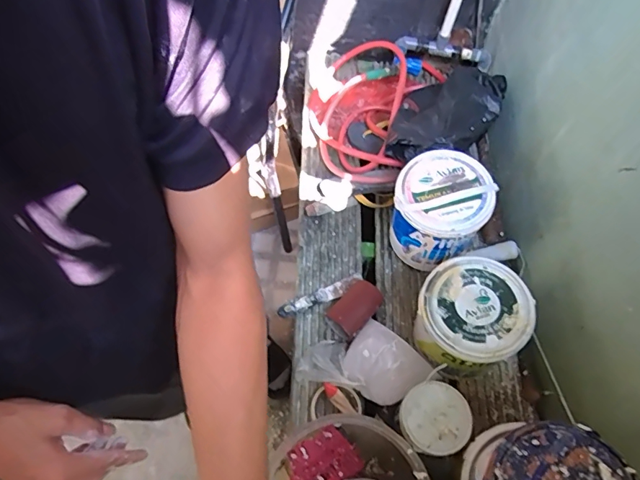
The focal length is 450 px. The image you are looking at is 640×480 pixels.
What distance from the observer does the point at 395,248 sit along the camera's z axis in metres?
0.997

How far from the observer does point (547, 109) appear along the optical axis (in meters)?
0.854

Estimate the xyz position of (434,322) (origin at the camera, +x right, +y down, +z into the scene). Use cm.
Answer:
(19.0, 13.6, 74.3)

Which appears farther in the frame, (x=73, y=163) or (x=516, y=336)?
(x=516, y=336)

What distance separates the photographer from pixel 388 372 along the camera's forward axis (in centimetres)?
79.2

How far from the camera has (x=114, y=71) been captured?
213 millimetres

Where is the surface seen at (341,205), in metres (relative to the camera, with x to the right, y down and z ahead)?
(0.048, -0.077, 1.019)

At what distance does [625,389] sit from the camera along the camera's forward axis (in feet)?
2.043

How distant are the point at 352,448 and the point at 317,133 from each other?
0.702m

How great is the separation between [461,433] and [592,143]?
19.88 inches

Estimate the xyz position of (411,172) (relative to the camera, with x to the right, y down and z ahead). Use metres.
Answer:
(0.175, -0.128, 0.857)

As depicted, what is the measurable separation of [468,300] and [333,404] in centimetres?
30.6

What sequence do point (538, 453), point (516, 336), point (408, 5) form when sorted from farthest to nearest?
point (408, 5) → point (516, 336) → point (538, 453)

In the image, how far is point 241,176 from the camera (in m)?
0.320

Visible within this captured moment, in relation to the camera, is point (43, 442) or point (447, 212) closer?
point (43, 442)

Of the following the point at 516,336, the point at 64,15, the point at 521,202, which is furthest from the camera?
the point at 521,202

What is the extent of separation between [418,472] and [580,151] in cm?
57.7

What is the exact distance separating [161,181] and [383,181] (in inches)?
29.77

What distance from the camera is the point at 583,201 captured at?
2.460ft

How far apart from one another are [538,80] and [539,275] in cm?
38.0

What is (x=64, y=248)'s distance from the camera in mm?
278

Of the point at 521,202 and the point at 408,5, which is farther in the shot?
the point at 408,5

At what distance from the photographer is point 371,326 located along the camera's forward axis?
0.881m
